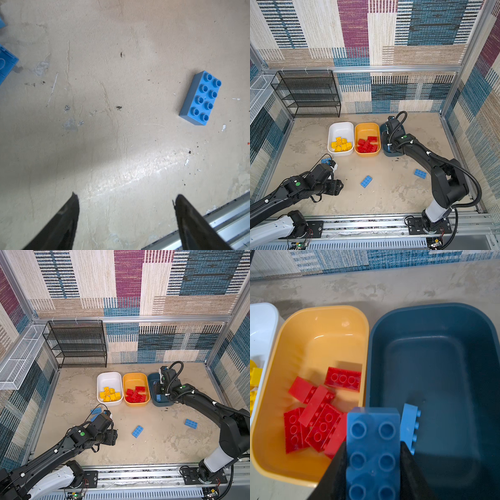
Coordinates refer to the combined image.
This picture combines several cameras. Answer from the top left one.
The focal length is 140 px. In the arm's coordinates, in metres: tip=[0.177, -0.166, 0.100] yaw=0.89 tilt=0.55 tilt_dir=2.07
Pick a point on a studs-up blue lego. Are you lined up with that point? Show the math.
Studs-up blue lego: at (200, 98)
Spot straight below the gripper: (113, 166)
Gap right in the picture ≈ 0.113 m
Gap up in the picture ≈ 0.083 m
Picture right, in the arm's axes = (cos(yaw), sin(yaw)) = (cos(0.89), sin(0.89)) = (0.629, 0.777)
Picture up, in the arm's axes = (-sin(yaw), cos(yaw)) = (-0.777, 0.629)
Move = gap right × picture right + gap up × picture up = 0.113 × (0.629, 0.777) + 0.083 × (-0.777, 0.629) = (0.007, 0.140) m
Goal = tip + move = (0.177, -0.166) + (0.007, 0.140) = (0.184, -0.026) m
Distance to move = √(0.007² + 0.140²) = 0.140 m
Lined up (within 0.02 m)? 0.140 ≥ 0.02, so no
